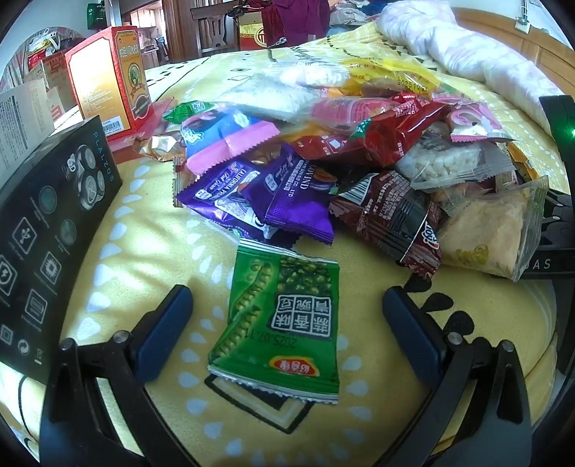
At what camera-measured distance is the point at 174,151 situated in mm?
171

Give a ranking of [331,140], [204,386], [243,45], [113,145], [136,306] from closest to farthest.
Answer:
[204,386] → [136,306] → [331,140] → [113,145] → [243,45]

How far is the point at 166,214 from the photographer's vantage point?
0.135 meters

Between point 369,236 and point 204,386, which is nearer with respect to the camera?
point 204,386

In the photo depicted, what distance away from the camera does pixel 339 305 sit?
3.68 inches

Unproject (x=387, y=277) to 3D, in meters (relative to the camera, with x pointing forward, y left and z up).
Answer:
(0.102, -0.050, -0.022)

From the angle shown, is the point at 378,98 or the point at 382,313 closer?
the point at 382,313

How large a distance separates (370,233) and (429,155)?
6.8 centimetres

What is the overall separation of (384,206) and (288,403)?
97mm

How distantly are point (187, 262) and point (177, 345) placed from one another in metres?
0.046

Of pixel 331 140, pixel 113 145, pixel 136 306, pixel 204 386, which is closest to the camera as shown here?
pixel 204 386

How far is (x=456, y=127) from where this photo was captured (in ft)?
0.354

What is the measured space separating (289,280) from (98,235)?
142mm

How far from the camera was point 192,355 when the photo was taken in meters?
0.076

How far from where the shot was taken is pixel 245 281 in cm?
9.5

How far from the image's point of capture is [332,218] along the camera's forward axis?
0.416ft

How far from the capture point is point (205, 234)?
0.411ft

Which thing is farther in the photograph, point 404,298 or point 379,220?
point 379,220

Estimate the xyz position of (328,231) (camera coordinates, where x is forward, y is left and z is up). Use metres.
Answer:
(0.106, -0.020, 0.001)

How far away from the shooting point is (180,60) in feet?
4.338

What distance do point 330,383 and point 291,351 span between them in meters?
0.019

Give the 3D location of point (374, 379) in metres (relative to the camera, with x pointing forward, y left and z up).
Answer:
(0.069, -0.034, -0.057)

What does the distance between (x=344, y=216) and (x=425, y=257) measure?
0.151 ft
